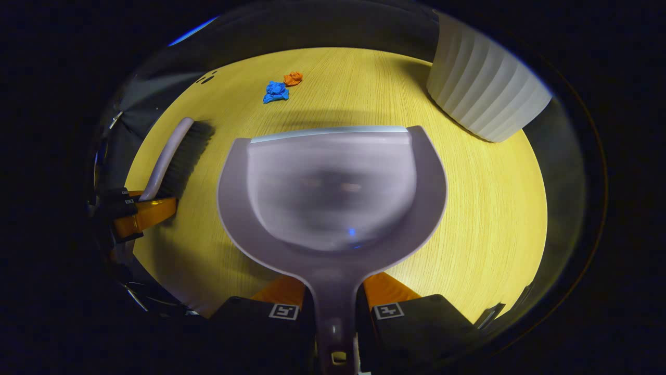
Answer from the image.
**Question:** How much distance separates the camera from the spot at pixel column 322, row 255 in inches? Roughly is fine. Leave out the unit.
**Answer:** 5

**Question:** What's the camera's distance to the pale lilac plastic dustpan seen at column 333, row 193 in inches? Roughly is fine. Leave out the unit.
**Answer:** 6

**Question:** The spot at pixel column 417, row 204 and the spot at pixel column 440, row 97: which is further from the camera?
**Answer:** spot at pixel column 440, row 97

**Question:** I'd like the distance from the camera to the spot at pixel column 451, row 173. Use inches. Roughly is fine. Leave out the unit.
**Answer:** 6

